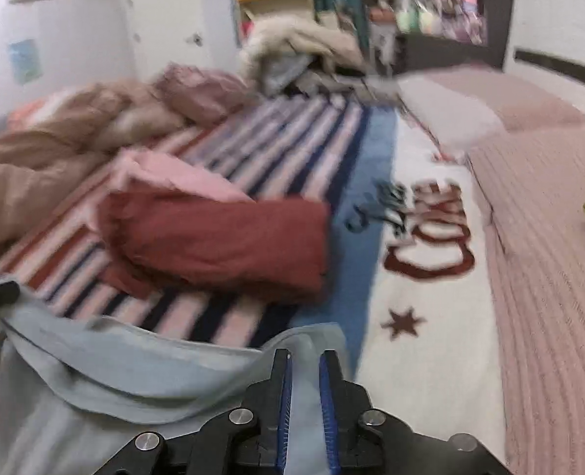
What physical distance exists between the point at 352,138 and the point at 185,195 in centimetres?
42.1

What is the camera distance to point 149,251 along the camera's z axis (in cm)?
29.3

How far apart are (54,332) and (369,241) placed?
382 millimetres

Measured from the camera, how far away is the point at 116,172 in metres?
0.355

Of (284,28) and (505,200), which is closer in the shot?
(505,200)

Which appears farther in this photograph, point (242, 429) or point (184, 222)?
point (184, 222)

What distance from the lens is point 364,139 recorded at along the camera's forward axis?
614 millimetres

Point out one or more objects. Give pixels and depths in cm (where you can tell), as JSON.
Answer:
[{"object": "light blue garment", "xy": [119, 390], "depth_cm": 19.3}, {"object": "folded maroon garment", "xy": [217, 237], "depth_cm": 27.9}, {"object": "crumpled brown duvet", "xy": [27, 174]}]

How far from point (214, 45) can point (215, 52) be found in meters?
0.070

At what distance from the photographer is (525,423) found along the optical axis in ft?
0.401

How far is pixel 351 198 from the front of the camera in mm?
418

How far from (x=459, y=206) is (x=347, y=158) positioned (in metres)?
0.236

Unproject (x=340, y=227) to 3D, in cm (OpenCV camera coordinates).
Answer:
(5.9, -1.3, 36.5)

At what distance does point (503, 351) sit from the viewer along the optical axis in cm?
18.7

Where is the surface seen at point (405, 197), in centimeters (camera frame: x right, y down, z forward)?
(15.7, -5.9, 40.4)

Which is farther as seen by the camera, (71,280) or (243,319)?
(71,280)

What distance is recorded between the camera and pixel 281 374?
0.089 metres

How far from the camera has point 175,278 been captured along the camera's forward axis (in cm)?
29.2
